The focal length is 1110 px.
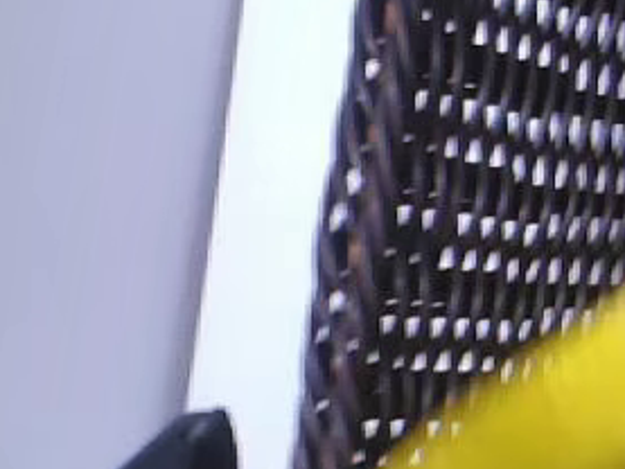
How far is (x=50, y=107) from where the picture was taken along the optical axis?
0.386 m

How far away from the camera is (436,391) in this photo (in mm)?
223

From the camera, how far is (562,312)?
9.32 inches

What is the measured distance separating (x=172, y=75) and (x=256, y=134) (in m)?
0.037

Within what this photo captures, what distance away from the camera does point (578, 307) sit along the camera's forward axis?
0.782 ft

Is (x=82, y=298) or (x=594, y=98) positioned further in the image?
(x=82, y=298)

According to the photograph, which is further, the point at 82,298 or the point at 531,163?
the point at 82,298

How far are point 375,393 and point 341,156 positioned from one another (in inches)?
1.82

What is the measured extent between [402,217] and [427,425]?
43 millimetres

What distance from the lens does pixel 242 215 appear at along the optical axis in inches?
15.80

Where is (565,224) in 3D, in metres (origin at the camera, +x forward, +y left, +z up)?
(0.232, -0.054, 0.002)

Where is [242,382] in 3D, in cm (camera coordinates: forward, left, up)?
(38.9, 2.3, -5.0)

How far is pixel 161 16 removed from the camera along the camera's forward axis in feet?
1.325

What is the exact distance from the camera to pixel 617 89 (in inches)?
9.19

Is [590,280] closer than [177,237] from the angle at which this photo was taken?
Yes

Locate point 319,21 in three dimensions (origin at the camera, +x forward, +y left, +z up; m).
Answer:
(0.383, -0.002, 0.073)

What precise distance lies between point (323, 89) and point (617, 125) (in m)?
0.158

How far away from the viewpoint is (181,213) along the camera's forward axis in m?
0.412

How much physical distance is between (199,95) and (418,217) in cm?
21.4

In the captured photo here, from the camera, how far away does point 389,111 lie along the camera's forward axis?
208mm

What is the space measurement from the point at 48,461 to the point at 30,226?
0.080m
